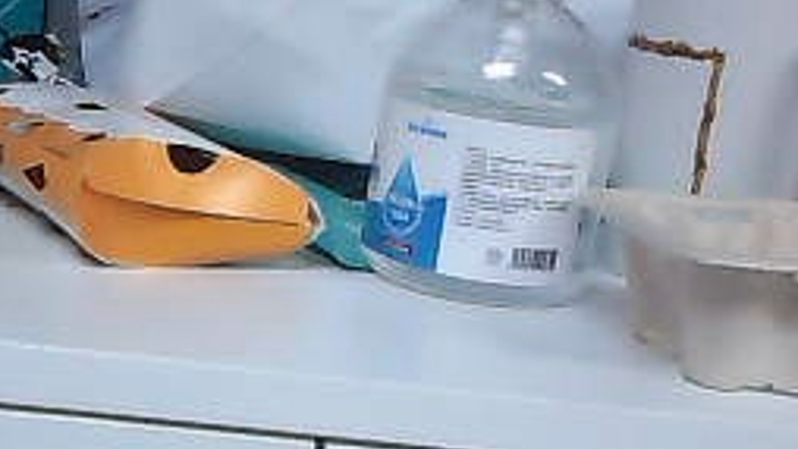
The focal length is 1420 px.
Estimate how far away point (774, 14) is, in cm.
53.1
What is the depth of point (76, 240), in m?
0.52
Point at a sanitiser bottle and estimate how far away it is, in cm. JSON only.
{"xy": [494, 130], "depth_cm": 48.7}
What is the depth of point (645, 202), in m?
0.47
